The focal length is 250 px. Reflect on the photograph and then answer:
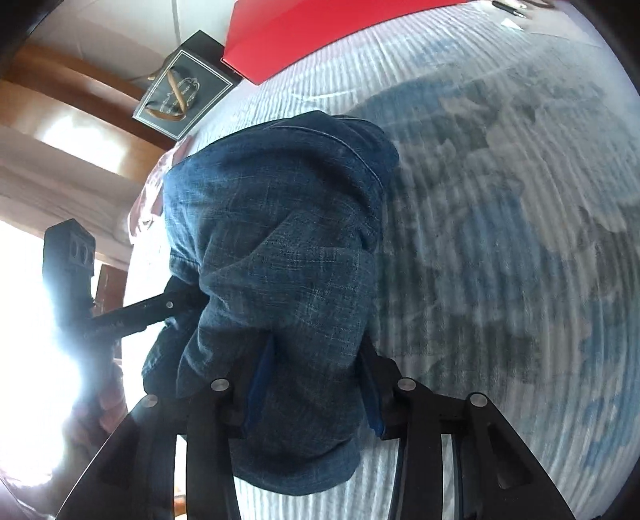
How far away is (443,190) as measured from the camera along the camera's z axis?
121 millimetres

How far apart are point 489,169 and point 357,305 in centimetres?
10.7

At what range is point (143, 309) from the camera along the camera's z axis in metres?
0.142

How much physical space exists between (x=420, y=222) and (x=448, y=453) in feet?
0.409

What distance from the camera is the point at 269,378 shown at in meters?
0.095

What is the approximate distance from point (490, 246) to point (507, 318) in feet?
0.119

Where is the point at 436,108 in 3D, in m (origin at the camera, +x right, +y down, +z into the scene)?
(0.084, -0.114, 0.129)

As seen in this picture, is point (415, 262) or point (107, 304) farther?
point (107, 304)

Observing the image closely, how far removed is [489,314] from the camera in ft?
0.310

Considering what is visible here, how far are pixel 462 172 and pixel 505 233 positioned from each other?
0.044 meters

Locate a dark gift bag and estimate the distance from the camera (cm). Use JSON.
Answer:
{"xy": [180, 95], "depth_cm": 41.1}

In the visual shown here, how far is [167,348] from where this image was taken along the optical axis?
14.5 cm

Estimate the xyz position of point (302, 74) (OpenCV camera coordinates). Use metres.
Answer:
(-0.018, -0.262, 0.250)

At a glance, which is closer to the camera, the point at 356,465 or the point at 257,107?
the point at 356,465

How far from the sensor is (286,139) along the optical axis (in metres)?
0.118

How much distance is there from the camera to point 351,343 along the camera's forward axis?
96mm

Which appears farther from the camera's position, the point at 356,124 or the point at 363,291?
the point at 356,124

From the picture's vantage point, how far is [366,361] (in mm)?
90
